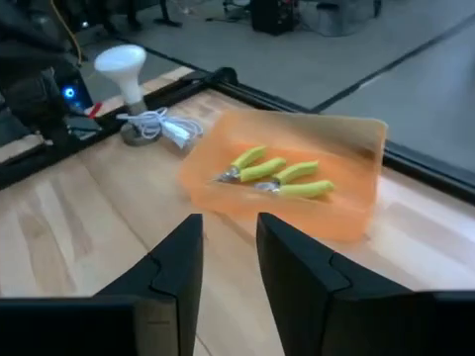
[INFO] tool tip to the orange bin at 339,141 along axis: 39.0cm
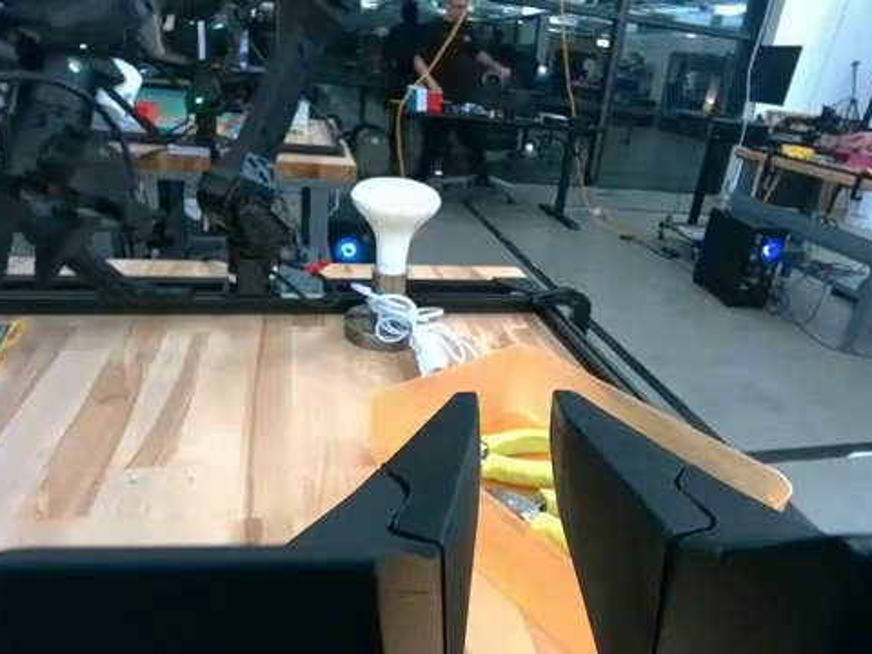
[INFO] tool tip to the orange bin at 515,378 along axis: 39.8cm
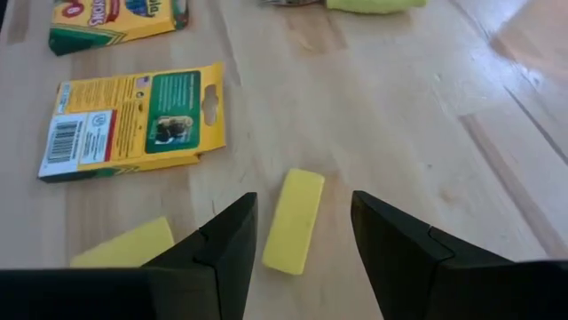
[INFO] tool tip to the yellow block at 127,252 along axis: 2.5cm
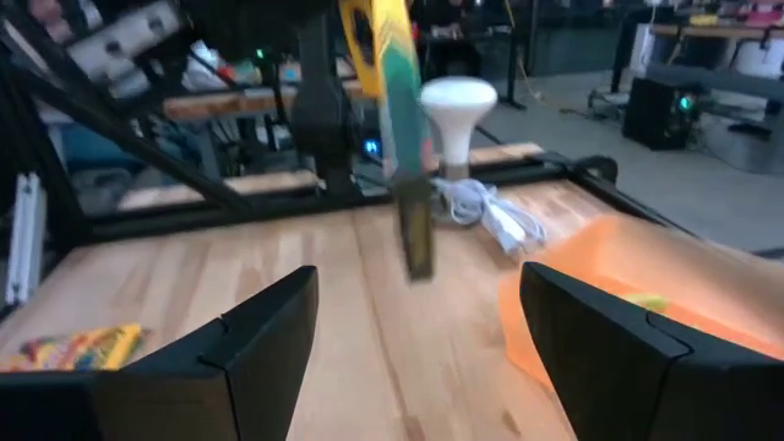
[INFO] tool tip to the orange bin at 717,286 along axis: 20.3cm
